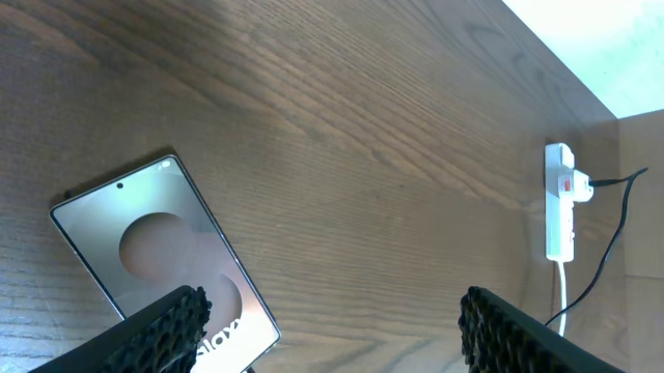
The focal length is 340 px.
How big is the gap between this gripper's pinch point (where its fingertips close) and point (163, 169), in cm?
17.7

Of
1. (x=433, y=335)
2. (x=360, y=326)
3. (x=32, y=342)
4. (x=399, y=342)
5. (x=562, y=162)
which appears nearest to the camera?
(x=32, y=342)

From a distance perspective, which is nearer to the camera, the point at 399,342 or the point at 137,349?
the point at 137,349

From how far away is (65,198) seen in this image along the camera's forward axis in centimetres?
20.0

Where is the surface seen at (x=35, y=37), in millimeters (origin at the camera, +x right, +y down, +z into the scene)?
(-178, -89, 198)

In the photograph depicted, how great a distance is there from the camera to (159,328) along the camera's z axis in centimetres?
7.6

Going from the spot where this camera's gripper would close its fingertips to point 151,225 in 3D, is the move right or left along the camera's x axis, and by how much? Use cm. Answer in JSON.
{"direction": "left", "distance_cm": 12.1}

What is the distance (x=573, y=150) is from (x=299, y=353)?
697 millimetres

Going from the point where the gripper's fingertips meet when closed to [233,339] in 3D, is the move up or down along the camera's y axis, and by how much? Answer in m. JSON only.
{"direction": "down", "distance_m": 0.076}

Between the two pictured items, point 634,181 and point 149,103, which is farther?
point 634,181

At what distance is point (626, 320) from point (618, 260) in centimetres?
14.2

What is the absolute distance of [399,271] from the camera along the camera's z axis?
1.186 feet

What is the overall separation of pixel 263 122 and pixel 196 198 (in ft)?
0.279

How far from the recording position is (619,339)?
2.493 ft

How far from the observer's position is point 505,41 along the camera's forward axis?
0.555 meters

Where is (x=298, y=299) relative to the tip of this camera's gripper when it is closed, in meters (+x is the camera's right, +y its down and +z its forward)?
(-0.030, 0.062, 0.191)

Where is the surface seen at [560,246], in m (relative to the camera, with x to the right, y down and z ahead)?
(0.376, 0.099, 0.556)

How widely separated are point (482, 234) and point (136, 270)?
0.413m

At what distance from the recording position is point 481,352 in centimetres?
8.6

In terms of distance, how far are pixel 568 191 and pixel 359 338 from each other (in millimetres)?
449

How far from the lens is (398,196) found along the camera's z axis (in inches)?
14.59

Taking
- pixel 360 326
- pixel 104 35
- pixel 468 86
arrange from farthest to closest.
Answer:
pixel 468 86 → pixel 360 326 → pixel 104 35

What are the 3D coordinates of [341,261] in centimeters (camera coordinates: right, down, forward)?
(0.6, 7.0, 31.7)

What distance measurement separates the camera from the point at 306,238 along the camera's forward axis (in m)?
0.297

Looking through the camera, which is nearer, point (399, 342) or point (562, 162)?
point (399, 342)

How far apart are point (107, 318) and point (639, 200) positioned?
3.597 feet

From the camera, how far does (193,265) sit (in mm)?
238
